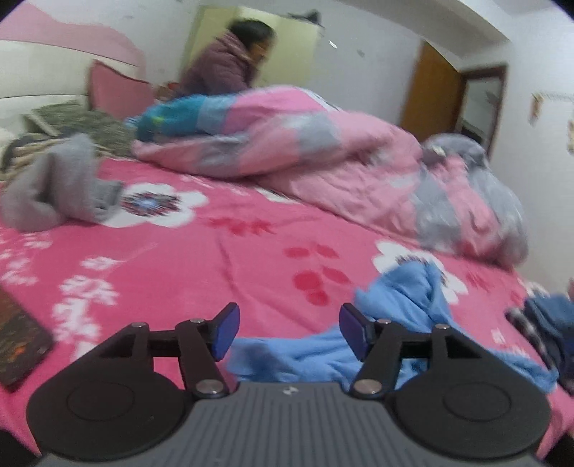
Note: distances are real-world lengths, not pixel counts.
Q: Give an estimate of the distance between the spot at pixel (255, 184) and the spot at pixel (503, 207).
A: about 84.2 centimetres
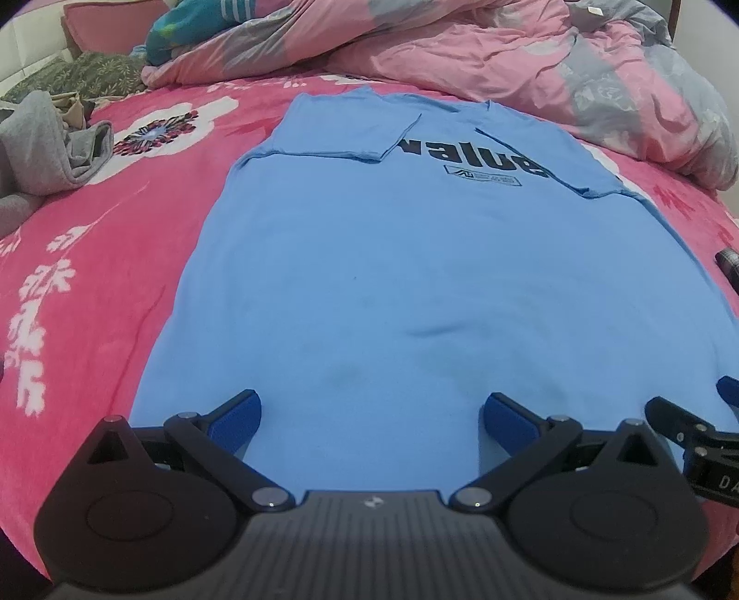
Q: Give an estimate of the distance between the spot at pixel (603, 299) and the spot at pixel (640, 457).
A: about 16.8 centimetres
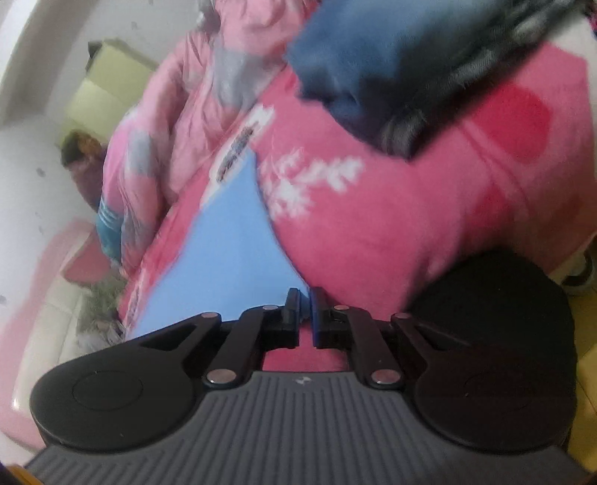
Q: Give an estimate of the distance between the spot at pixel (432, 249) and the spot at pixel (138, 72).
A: about 249.6 centimetres
